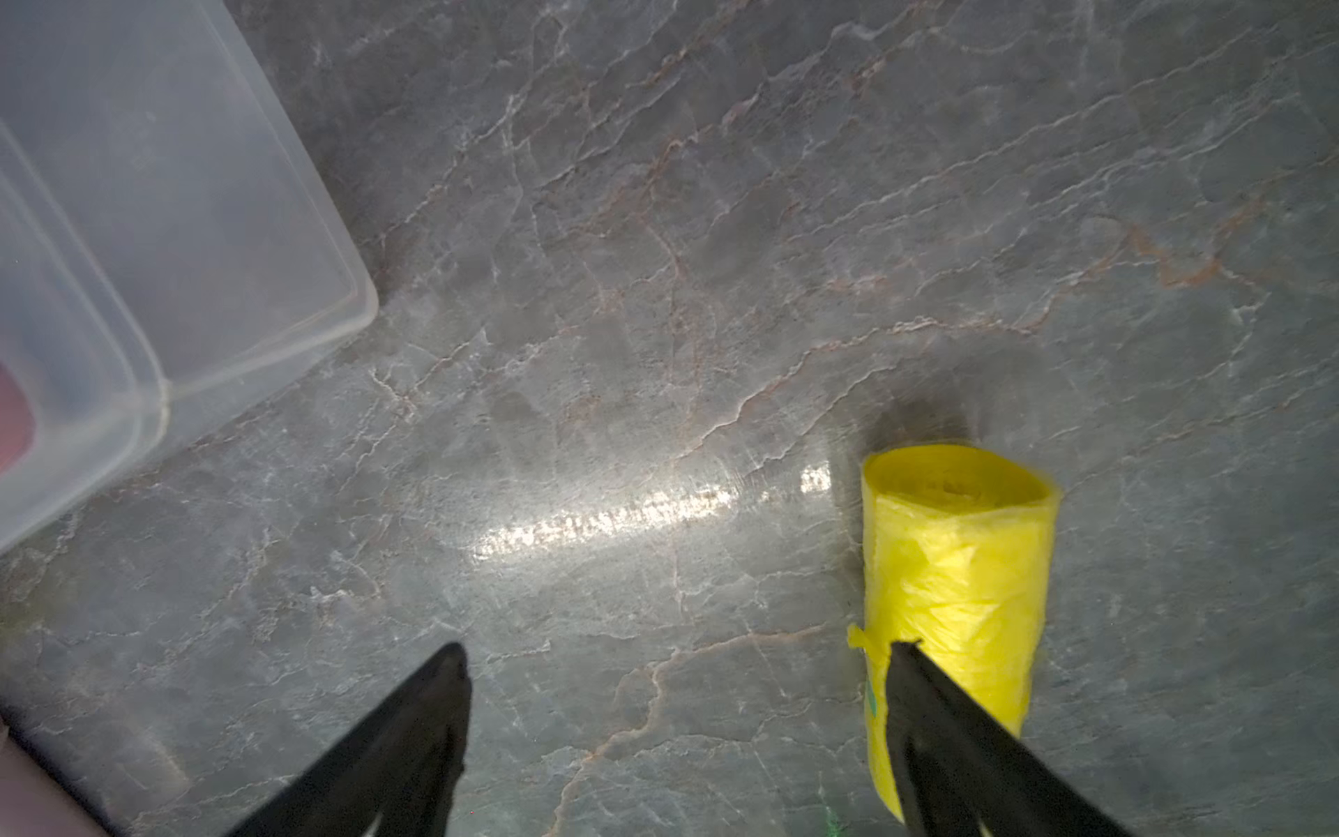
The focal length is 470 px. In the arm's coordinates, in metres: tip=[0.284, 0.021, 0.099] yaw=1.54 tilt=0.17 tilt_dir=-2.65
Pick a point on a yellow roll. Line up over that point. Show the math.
Yellow roll: at (959, 510)
Where the gripper would land: (694, 472)
Offset right in the picture ≈ 0.074 m
Offset up in the picture ≈ 0.013 m (measured parallel to the ground, though from here the point appears below the landing spot)
Picture right, in the arm's axes = (cos(yaw), sin(yaw)) = (cos(1.54), sin(1.54)) = (0.031, 1.000)
Picture up, in the arm's axes = (-sin(yaw), cos(yaw)) = (-1.000, 0.031)
Move = offset right * picture right + offset up * picture up = 0.074 * (0.031, 1.000) + 0.013 * (-1.000, 0.031) = (-0.011, 0.074) m
New position = tip + move = (0.284, 0.021) + (-0.011, 0.074) = (0.273, 0.095) m
Length of the move = sqrt((-0.011)^2 + 0.074^2) = 0.075 m
Lined up already (within 0.02 m)? 0.075 >= 0.02, so no
